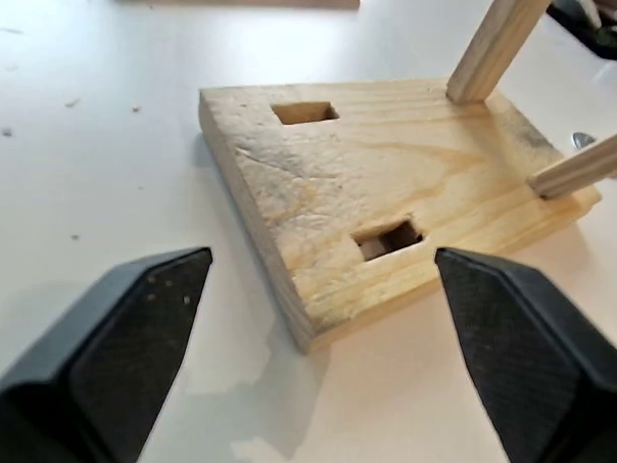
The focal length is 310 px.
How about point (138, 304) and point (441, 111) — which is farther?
point (441, 111)

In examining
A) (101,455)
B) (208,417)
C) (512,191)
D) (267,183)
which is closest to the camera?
(101,455)

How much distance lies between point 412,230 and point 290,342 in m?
0.076

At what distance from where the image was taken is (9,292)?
111 mm

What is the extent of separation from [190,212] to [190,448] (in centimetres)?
9.6

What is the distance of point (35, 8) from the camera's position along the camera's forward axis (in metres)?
0.208

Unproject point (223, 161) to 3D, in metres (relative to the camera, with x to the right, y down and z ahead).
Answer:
(-0.043, -0.035, 0.157)

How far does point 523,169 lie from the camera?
19.5 cm

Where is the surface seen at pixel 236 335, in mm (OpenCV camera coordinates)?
(-28, 41, 121)

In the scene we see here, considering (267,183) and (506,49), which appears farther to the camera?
(506,49)

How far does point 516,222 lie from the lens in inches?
6.56

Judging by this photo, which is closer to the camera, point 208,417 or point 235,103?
point 208,417

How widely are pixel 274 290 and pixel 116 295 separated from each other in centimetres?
7.9

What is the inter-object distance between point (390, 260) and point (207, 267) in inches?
2.96

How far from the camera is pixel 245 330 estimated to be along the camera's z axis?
123mm

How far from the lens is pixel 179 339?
0.255 feet

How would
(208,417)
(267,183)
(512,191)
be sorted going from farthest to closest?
1. (512,191)
2. (267,183)
3. (208,417)

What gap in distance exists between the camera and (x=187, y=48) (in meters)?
0.221

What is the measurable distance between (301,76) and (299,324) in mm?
191

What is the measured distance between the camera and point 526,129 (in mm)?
223

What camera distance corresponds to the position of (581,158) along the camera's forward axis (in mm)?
167

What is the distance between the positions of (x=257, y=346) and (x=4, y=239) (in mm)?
107

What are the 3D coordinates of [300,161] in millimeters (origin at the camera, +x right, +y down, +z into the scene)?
(-4, -33, 149)
